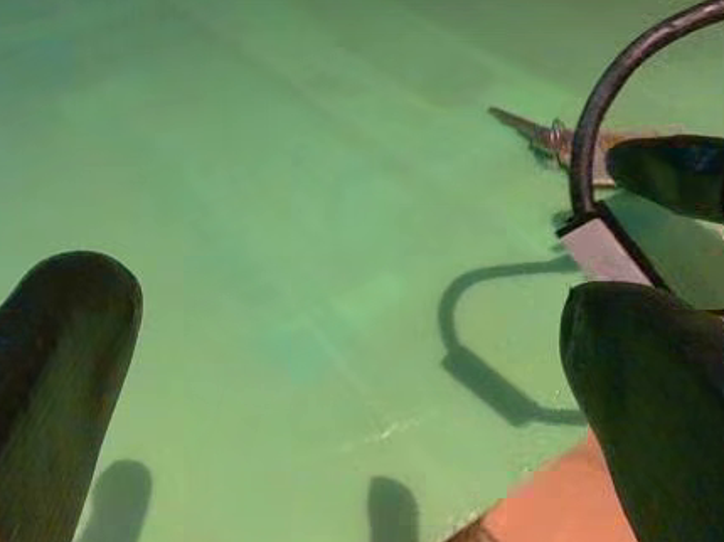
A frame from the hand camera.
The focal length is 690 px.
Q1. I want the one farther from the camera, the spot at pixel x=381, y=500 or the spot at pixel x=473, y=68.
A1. spot at pixel x=473, y=68

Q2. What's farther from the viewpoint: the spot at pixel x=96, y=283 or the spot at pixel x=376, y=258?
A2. spot at pixel x=376, y=258

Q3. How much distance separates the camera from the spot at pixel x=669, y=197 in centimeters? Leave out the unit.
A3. 22.1

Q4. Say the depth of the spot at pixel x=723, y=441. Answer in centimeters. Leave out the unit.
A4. 7.1

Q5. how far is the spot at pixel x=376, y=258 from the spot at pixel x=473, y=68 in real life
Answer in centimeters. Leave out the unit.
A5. 17.3

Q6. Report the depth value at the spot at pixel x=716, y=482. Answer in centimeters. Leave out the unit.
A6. 7.2

